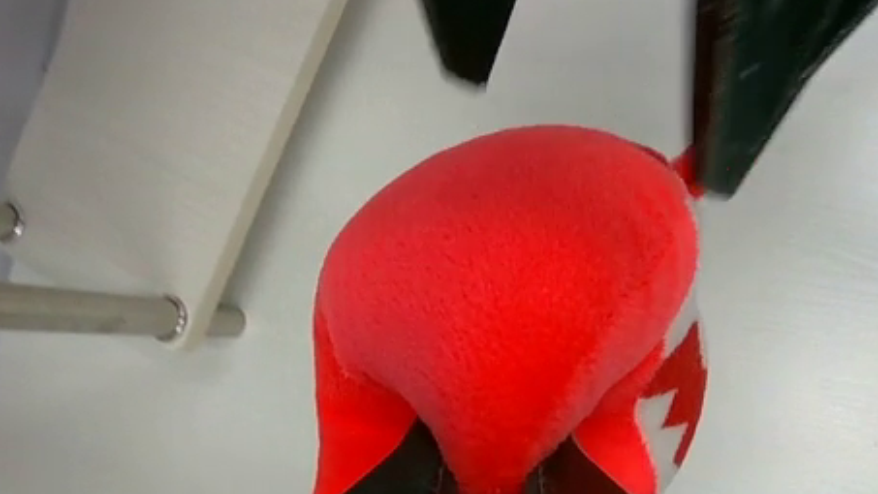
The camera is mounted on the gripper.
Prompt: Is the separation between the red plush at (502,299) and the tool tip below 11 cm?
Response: Yes

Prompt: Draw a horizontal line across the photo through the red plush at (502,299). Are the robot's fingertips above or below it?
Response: Below

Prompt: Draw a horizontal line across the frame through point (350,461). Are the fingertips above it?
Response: Yes

